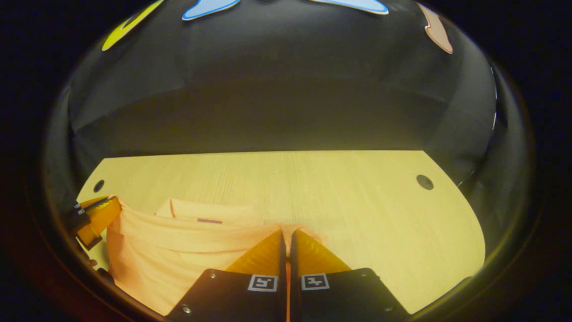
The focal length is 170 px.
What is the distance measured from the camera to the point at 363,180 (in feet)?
0.929

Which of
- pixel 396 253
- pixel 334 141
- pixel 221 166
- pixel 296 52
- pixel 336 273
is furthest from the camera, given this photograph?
pixel 334 141

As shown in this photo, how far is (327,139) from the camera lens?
0.332 metres

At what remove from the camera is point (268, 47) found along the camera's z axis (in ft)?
0.611

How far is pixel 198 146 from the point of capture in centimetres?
31.4

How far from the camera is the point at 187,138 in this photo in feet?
0.961

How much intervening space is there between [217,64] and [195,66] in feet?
0.127

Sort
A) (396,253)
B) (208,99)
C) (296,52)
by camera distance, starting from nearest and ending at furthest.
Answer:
(396,253), (296,52), (208,99)

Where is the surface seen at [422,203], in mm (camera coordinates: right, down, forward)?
(269, 91, 221)

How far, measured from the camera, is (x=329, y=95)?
256 mm

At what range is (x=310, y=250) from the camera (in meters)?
0.101

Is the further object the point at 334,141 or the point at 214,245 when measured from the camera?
the point at 334,141

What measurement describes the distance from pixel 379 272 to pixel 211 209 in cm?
25.8

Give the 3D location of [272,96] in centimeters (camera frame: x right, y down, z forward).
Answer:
(-2.3, -12.3, 25.3)

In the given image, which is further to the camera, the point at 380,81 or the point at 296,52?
the point at 380,81

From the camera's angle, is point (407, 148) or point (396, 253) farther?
point (407, 148)

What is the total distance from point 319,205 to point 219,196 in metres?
0.163

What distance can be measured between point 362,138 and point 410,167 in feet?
0.508

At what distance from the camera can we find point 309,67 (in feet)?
0.708

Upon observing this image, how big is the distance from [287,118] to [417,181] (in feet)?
1.070

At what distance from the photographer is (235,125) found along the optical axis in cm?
28.7

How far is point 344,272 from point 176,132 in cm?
36.5

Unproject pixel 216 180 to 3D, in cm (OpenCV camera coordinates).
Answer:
(-12.6, 3.9, 27.1)
